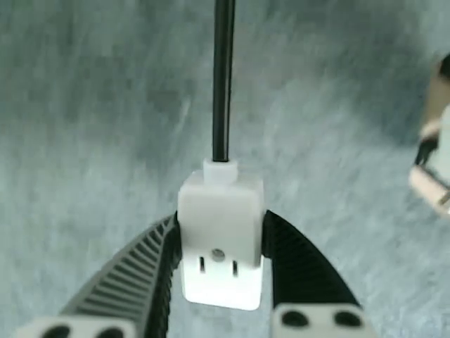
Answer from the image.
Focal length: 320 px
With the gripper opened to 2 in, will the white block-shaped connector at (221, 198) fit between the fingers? Yes.
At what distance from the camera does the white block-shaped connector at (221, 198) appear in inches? 4.3 in.
